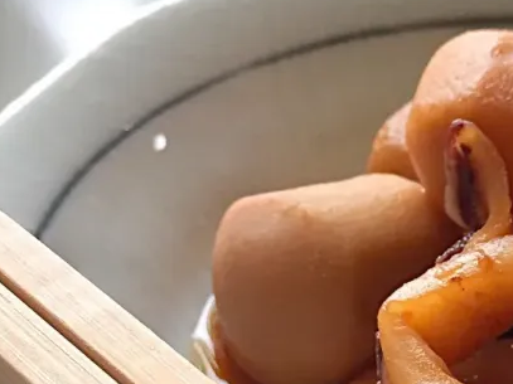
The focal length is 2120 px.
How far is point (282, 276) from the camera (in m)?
0.29
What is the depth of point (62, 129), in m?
0.31
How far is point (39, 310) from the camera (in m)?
0.26
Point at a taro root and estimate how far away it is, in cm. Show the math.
Pixel: (318, 276)
Edge pixels: (232, 356), (419, 185)
Size in the image = √((419 − 232)² + (356 − 185)²) = 253 px
Actual size ≈ 3.6 cm
Depth = focal length × actual size / size in the image = 2120 × 3.6 / 253 = 30.2 cm
